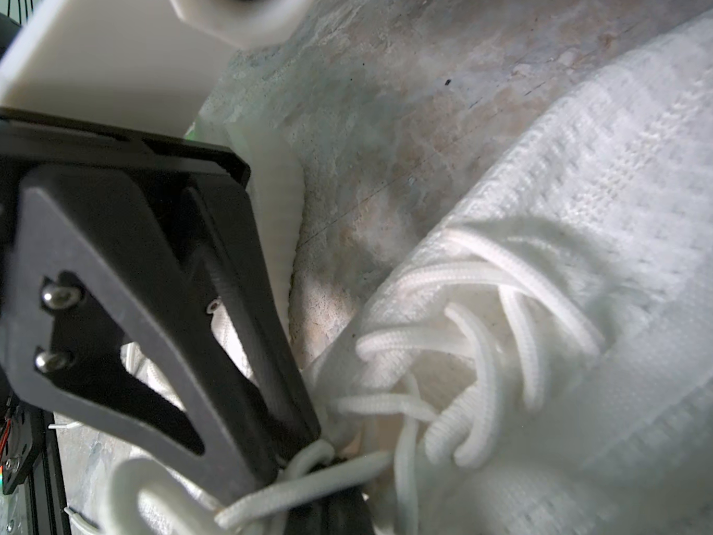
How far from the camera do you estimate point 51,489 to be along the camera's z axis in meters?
0.28

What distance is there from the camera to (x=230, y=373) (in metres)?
0.08

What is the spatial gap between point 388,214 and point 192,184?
0.09m

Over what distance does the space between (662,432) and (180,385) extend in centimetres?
10.6

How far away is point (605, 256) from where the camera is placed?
9.0cm

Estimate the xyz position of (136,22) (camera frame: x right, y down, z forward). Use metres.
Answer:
(-0.052, -0.054, 0.079)

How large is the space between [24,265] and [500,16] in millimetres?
198

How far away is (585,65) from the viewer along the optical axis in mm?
141

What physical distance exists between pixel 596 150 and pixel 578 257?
2.6 cm

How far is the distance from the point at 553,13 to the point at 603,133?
0.292 ft

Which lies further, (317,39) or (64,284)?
(317,39)

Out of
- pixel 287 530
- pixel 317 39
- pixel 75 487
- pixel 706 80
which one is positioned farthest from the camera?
pixel 75 487

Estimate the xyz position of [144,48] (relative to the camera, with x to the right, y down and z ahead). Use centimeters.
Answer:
(-5.4, -5.1, 8.5)

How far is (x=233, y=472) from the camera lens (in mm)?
76

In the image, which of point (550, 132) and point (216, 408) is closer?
point (216, 408)

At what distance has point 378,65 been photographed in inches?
7.78

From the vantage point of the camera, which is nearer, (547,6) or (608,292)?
(608,292)

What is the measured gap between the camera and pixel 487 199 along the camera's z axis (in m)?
0.10

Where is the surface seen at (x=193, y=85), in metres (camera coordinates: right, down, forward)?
(-0.049, -0.050, 0.102)

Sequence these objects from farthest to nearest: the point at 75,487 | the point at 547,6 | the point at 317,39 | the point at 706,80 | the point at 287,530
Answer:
1. the point at 75,487
2. the point at 317,39
3. the point at 547,6
4. the point at 706,80
5. the point at 287,530

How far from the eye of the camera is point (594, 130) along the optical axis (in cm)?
9.6

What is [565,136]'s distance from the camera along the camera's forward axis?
98 mm

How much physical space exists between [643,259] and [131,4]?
0.13 meters
